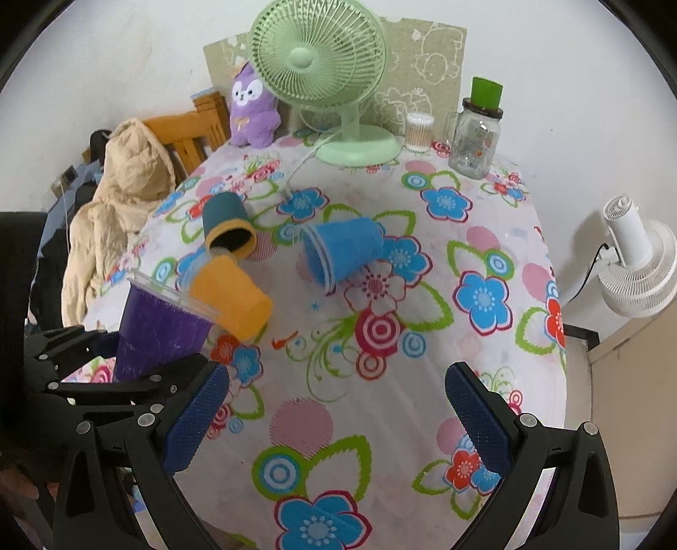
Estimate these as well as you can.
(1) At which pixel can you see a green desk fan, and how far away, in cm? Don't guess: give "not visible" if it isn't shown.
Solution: (321, 72), 26.0 cm
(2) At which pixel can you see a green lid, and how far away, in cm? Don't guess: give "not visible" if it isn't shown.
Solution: (486, 93), 26.6 cm
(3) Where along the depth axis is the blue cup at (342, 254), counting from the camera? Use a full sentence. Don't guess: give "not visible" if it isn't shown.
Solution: The depth of the blue cup at (342, 254) is 24.8 cm.
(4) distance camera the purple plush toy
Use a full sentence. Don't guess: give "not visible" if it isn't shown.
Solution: In camera coordinates, the purple plush toy has a depth of 43.8 cm.
